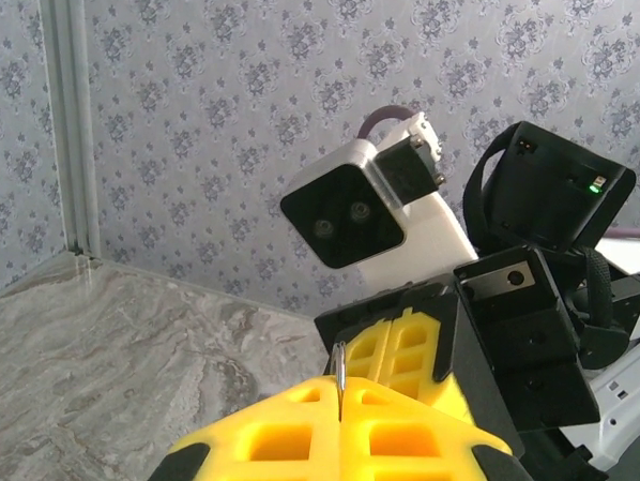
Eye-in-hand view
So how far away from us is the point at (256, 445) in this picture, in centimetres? 7.1
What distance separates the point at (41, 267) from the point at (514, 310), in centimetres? 77.7
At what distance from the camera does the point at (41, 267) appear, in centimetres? 71.4
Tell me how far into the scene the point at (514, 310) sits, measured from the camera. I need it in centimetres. 15.8
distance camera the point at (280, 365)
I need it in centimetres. 61.8
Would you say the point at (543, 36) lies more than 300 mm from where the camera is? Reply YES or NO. YES.
